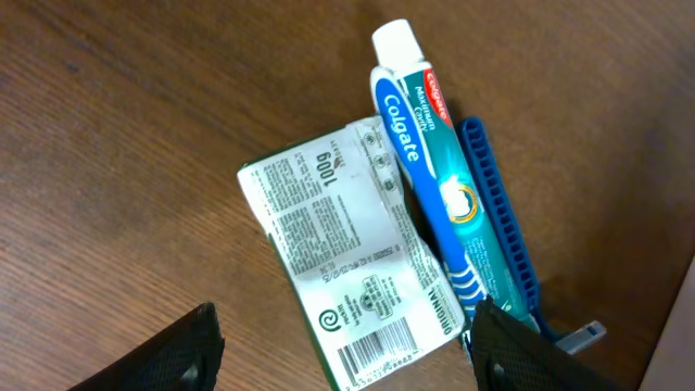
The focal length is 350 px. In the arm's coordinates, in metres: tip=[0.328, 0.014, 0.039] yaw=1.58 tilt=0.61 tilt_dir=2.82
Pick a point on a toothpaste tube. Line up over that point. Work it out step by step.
Toothpaste tube: at (399, 53)
Going straight down, the gripper lands at: (331, 306)
Offset right in the image ≈ 0.027 m
Offset up in the image ≈ 0.096 m
Image right, in the arm's axes = (cos(yaw), sin(yaw)) = (cos(1.58), sin(1.58)) = (-0.009, 1.000)
Image up, in the arm's axes = (-sin(yaw), cos(yaw)) = (-1.000, -0.009)
Move = offset right · image right + offset up · image up = 0.027 · (-0.009, 1.000) + 0.096 · (-1.000, -0.009) = (-0.096, 0.026) m
New position = tip + move = (0.328, 0.014) + (-0.096, 0.026) = (0.232, 0.040) m
Length of the move = √((-0.096)² + 0.026²) = 0.099 m
Already lined up (within 0.02 m)? 0.099 ≥ 0.02, so no
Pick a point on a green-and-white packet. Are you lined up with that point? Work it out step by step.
Green-and-white packet: at (324, 188)
Going straight down, the gripper lands at: (331, 306)
Offset right in the image ≈ -0.003 m
Offset up in the image ≈ 0.039 m
Image right, in the arm's axes = (cos(yaw), sin(yaw)) = (cos(1.58), sin(1.58)) = (-0.009, 1.000)
Image up, in the arm's axes = (-sin(yaw), cos(yaw)) = (-1.000, -0.009)
Move = offset right · image right + offset up · image up = -0.003 · (-0.009, 1.000) + 0.039 · (-1.000, -0.009) = (-0.039, -0.003) m
New position = tip + move = (0.328, 0.014) + (-0.039, -0.003) = (0.289, 0.011) m
Length of the move = √((-0.039)² + (-0.003)²) = 0.039 m
Lined up (within 0.02 m)? 0.039 ≥ 0.02, so no
